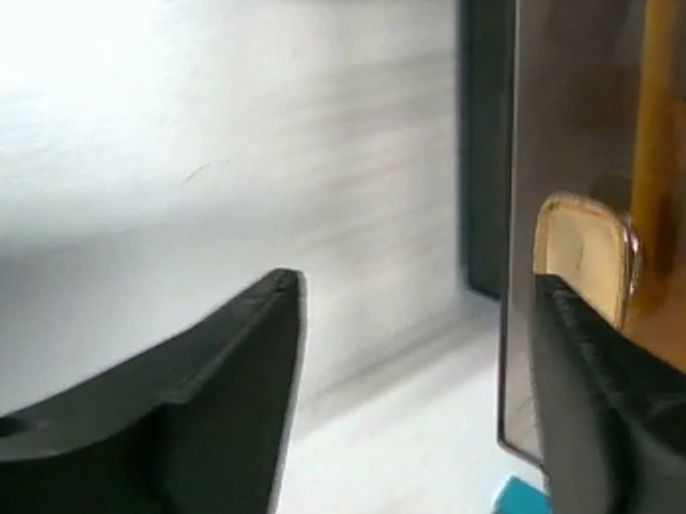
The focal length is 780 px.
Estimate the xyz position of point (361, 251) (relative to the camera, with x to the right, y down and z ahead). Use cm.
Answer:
(0.8, -0.3, 31.3)

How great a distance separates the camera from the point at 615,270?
0.600 ft

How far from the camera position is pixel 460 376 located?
0.387 meters

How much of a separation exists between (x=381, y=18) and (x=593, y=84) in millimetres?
118

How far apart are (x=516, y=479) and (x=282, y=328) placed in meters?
0.377

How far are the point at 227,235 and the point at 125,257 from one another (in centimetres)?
3.5

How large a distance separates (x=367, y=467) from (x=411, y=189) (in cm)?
12.8

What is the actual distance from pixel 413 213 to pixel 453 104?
49 mm

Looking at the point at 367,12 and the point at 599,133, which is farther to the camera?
the point at 367,12

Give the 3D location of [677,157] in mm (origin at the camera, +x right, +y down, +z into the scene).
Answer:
(79, -23, 175)

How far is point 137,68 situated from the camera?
0.749 ft

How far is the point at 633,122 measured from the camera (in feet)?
0.589

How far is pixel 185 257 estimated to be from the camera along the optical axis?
259mm

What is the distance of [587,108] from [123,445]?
0.150m

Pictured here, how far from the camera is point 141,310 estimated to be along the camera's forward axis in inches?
10.00

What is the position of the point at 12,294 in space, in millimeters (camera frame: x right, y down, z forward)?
(-89, 10, 225)

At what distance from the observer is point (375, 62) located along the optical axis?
11.33 inches

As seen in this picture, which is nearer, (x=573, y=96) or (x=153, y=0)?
(x=573, y=96)

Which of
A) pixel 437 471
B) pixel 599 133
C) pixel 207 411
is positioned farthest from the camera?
pixel 437 471

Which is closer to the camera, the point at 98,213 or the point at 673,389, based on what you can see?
the point at 673,389

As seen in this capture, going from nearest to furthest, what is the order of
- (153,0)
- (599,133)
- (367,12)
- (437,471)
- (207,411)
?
1. (207,411)
2. (599,133)
3. (153,0)
4. (367,12)
5. (437,471)

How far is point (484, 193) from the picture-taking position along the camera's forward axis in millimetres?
330

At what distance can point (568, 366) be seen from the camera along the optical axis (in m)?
0.094
